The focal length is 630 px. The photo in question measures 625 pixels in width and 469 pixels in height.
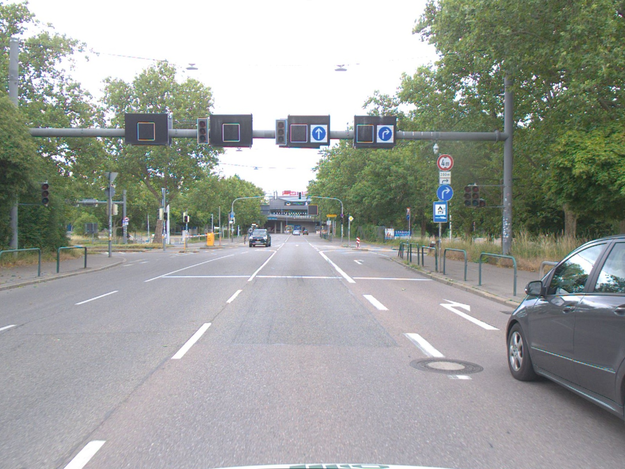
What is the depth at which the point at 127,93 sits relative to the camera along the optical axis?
56.0 m

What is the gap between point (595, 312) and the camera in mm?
5252

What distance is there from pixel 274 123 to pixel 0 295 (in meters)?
14.3

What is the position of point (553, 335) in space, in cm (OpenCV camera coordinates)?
(230, 92, 604)

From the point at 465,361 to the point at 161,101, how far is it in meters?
52.2

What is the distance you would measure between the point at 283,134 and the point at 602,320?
879 inches

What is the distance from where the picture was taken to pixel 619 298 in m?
5.01

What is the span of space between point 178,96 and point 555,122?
134 feet

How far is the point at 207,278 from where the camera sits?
2054cm

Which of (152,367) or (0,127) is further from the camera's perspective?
(0,127)

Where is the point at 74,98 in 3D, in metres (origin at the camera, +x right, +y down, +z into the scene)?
(-12.38, -6.73, 32.67)

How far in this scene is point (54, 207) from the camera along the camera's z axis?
29594 millimetres

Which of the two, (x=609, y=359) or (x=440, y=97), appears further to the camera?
(x=440, y=97)

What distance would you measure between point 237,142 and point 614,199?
14681 mm

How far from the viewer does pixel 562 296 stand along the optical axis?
19.1 ft

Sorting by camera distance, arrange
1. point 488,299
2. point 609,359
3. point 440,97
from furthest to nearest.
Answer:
point 440,97 → point 488,299 → point 609,359

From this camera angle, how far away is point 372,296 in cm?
1518

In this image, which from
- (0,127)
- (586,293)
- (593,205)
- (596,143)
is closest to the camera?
(586,293)

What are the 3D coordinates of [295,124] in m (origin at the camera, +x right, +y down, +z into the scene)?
(-0.74, -4.45, 26.63)

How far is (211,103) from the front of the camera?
187 feet

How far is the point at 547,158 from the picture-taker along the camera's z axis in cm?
2204

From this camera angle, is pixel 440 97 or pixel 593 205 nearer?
pixel 593 205

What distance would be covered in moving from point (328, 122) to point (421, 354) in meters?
19.6
